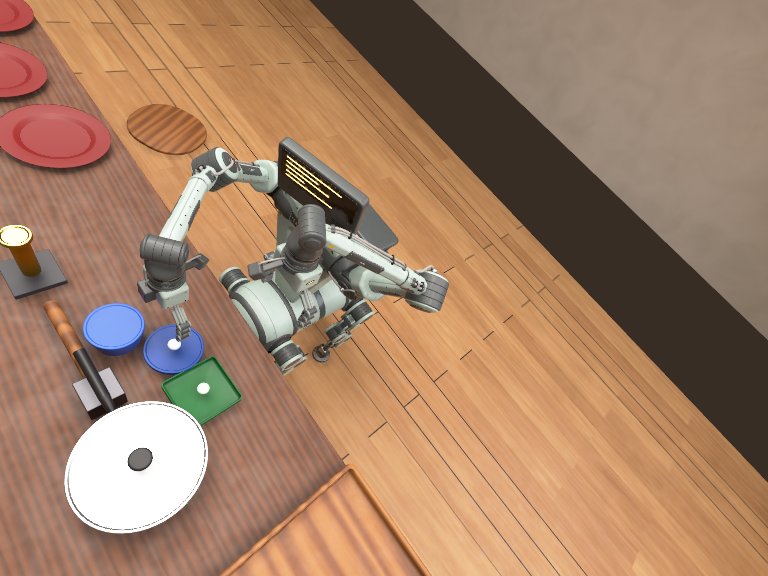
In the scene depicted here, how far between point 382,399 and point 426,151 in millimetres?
2330

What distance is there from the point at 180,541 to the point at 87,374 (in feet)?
1.219

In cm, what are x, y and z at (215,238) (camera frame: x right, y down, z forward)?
(-93.9, -27.6, 226.8)

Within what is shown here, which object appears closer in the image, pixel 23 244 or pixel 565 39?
pixel 23 244

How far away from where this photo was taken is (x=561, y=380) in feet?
8.921

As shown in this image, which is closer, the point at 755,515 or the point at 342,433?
the point at 342,433

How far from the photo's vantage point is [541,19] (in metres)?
4.483

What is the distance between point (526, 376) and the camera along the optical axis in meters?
2.617

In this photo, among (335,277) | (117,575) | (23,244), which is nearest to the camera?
(117,575)

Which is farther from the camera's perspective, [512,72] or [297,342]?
[512,72]

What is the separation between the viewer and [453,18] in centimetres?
515.8

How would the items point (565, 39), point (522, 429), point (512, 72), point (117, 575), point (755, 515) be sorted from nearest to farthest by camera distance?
1. point (117, 575)
2. point (522, 429)
3. point (755, 515)
4. point (565, 39)
5. point (512, 72)

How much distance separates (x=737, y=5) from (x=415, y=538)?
4.795m

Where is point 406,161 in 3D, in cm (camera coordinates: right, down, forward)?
(18.7, -105.2, 338.2)

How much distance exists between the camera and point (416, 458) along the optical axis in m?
2.036

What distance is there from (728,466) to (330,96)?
4.152 m

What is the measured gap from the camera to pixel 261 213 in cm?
249.0

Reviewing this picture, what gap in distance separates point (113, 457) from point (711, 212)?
16.951 ft

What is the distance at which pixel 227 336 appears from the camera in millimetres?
1044

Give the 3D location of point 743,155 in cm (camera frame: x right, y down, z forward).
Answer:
(332.7, -122.6, 376.5)

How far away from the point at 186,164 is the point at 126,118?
1.532 ft

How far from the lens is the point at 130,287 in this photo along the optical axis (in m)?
1.015

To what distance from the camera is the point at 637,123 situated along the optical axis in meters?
4.236
